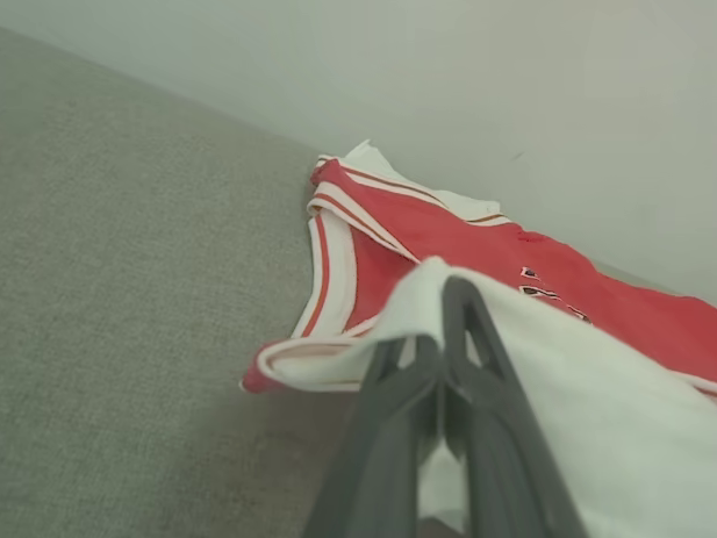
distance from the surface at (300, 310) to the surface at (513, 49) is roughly 40 cm
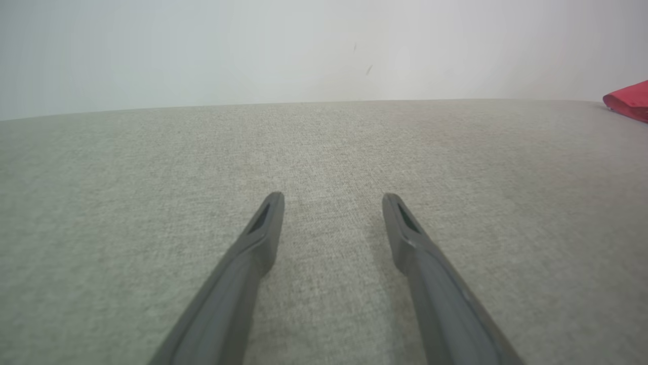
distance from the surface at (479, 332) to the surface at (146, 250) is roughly 11 cm
